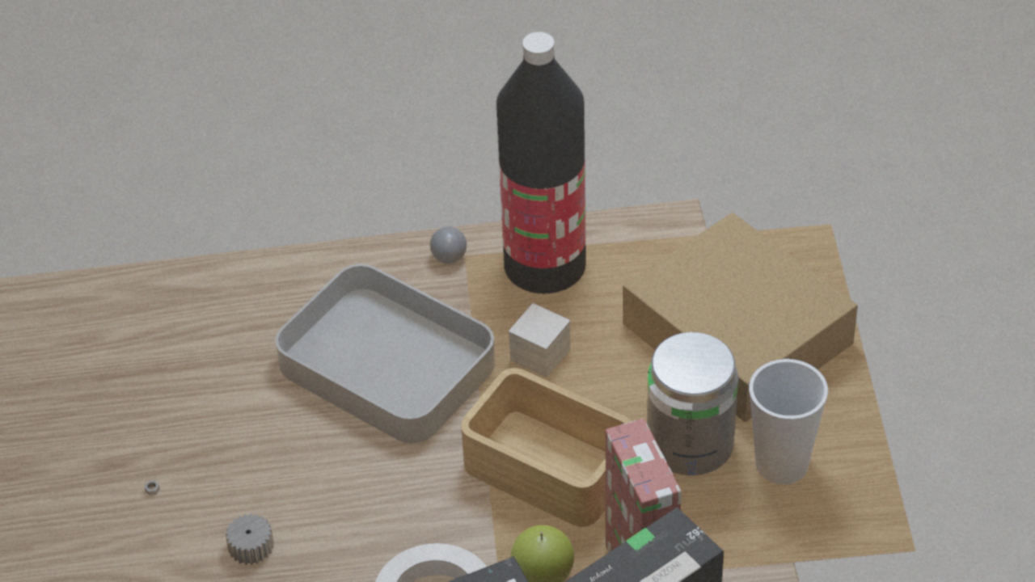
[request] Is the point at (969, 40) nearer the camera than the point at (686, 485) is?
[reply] nope
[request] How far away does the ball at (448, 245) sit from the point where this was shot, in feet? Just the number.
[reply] 8.1
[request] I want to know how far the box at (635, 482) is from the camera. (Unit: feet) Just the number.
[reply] 6.8
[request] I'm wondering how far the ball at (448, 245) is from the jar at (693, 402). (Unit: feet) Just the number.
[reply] 1.3
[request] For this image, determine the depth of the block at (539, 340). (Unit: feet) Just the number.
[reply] 7.7
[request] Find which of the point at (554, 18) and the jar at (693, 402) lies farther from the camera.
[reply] point at (554, 18)
